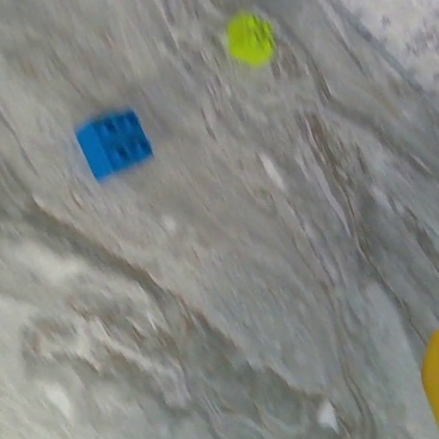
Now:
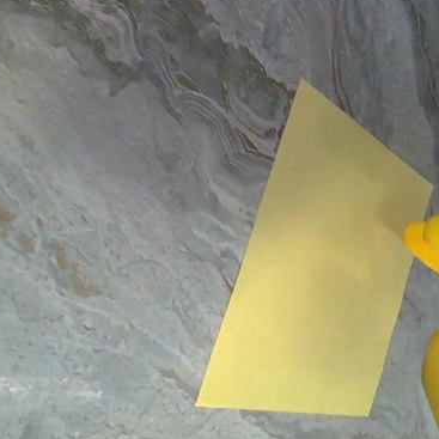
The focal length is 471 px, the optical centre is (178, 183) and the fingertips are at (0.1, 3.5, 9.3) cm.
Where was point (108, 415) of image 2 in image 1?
out of view
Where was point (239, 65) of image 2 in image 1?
[266, 383]
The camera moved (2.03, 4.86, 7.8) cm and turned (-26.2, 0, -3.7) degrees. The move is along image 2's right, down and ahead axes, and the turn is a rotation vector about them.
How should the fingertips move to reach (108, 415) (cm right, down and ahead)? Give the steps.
In image 1: out of view, so can't triangulate
Depth by eye ~ 22.2 cm
Right of the camera = (x - centre x) * depth / focal length = (108 - 178) * 22.2 / 471 = -3.3 cm
Down from the camera = (y - centre y) * depth / focal length = (415 - 183) * 22.2 / 471 = 10.9 cm
Offset = (right, down, depth) - fingertips = (-3.3, 10.9, 22.2) - (0.1, 3.5, 9.3) = (-3.4, 7.4, 12.9) cm
Between the fingers? no
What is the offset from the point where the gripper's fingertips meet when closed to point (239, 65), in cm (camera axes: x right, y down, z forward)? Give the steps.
In image 1: (266, 383)
Lens distortion: small
Without the rotation = (266, 383) rotated by (26.2, 0, 3.7) degrees = (254, 162)
Disparity in y = 162 - 65 = 97 px
Pixels from centre = 162 - 183 = -21 px
Depth = (focal length * move down - pixels from centre * move ahead) / disparity = (471 * 4.86 - (-21) * 7.8) / 97 = (2289.06 - (-163.8)) / 97 = 2452.86 / 97 = 25.3 cm
Right of the camera = (x - centre x) * depth / focal length = (239 - 178) * 25.3 / 471 = 3.3 cm
Down from the camera = (y - centre y) * depth / focal length = (65 - 183) * 25.3 / 471 = -6.3 cm
Offset = (right, down, depth) - fingertips = (3.3, -6.3, 25.3) - (0.1, 3.5, 9.3) = (3.2, -9.8, 16.0) cm
Between the fingers? no
